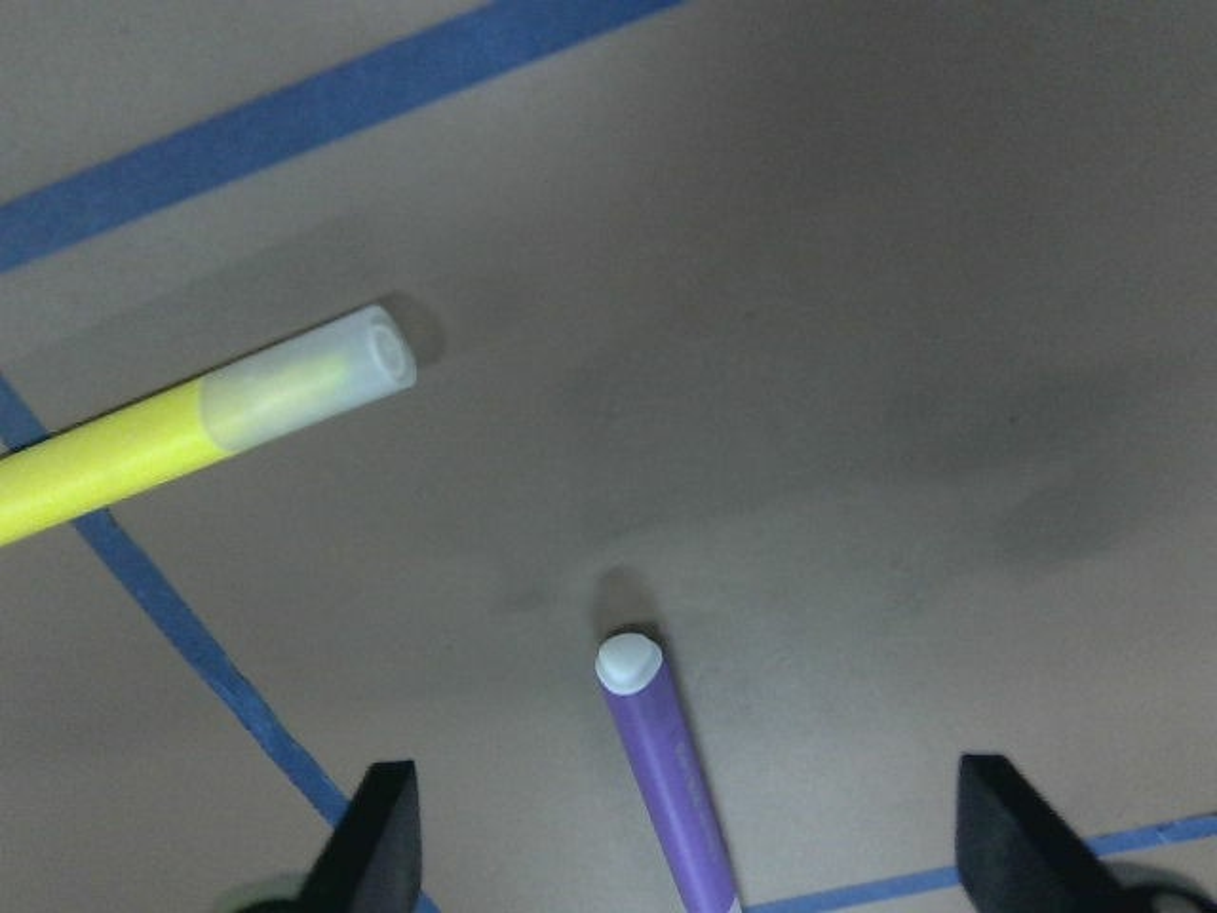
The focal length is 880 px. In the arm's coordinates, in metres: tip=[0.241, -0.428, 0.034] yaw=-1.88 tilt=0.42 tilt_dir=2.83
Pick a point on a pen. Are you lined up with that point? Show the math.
Pen: pixel (672, 780)
Spot straight below the gripper: (668, 613)
Gap right in the picture ≈ 0.001 m
Gap up in the picture ≈ -0.044 m
Picture right, in the arm's axes = (cos(yaw), sin(yaw)) = (cos(-1.88), sin(-1.88)) = (-0.304, -0.953)
Picture up, in the arm's axes = (-sin(yaw), cos(yaw)) = (0.953, -0.304)
Move = gap right × picture right + gap up × picture up = 0.001 × (-0.304, -0.953) + (-0.044) × (0.953, -0.304) = (-0.042, 0.012) m
Target = tip + move = (0.241, -0.428) + (-0.042, 0.012) = (0.199, -0.416) m
Distance to move = √((-0.042)² + 0.012²) = 0.044 m
Lined up (within 0.02 m)? 0.044 ≥ 0.02, so no
